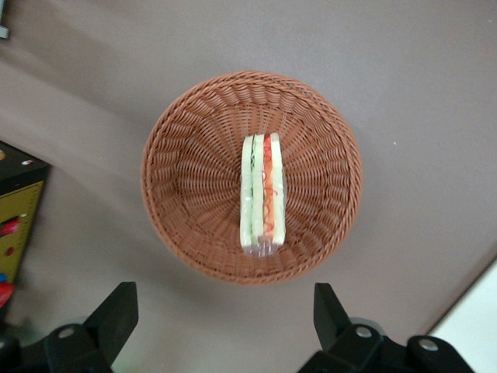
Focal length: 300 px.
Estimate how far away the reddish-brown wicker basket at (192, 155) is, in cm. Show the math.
True size: about 28.9 cm
Opposite edges: (142, 177), (361, 177)
Size in the image = 361 - 142 = 219 px
Distance from the camera = focal length * true size / size in the image = 300 * 28.9 / 219 = 39.6 cm
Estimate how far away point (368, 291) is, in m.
0.497
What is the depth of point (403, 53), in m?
0.393
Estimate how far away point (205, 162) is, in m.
0.435
